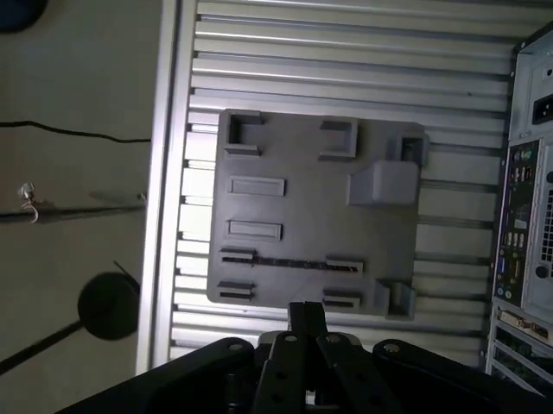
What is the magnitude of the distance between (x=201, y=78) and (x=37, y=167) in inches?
43.81

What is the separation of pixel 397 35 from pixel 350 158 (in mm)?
149

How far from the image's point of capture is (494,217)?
361mm

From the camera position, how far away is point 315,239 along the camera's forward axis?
0.360 metres

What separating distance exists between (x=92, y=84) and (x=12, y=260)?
0.682m

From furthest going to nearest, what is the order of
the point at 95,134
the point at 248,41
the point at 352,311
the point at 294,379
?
the point at 95,134
the point at 248,41
the point at 352,311
the point at 294,379

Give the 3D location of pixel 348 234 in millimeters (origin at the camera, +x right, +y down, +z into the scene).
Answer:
(75, 25, 360)

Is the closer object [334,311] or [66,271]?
[334,311]

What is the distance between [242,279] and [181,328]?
89 millimetres

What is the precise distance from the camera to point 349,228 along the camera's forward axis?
0.360 meters

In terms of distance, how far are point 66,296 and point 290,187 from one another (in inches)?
46.26

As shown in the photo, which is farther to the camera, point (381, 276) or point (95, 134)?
point (95, 134)

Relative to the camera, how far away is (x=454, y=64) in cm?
35.9

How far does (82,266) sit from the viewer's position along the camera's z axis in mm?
1189

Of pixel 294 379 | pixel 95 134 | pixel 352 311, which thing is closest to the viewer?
pixel 294 379

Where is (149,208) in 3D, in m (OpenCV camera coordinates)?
(-0.139, -0.003, 0.373)

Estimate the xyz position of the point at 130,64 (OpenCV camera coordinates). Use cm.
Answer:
(-49.8, -50.0, 115.4)

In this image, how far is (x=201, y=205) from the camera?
1.218 ft

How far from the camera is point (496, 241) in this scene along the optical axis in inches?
13.91

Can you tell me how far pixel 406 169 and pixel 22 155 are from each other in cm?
138.5

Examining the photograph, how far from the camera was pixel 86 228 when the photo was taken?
1183mm

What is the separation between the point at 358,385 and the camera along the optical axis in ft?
0.275
